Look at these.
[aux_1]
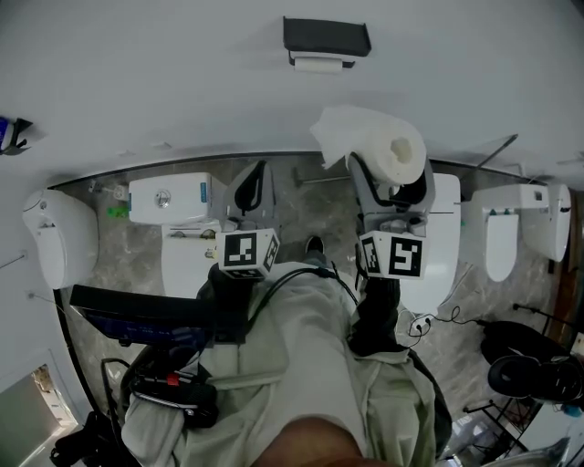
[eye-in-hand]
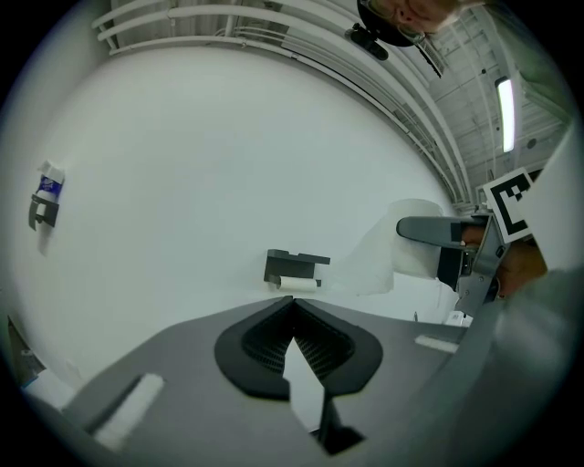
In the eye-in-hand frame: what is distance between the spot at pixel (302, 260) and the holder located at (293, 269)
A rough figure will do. about 98 mm
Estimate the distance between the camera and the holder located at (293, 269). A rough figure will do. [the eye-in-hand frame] about 434 mm
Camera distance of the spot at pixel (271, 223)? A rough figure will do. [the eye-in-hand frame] about 432 mm
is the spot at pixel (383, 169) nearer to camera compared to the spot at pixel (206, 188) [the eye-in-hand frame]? no
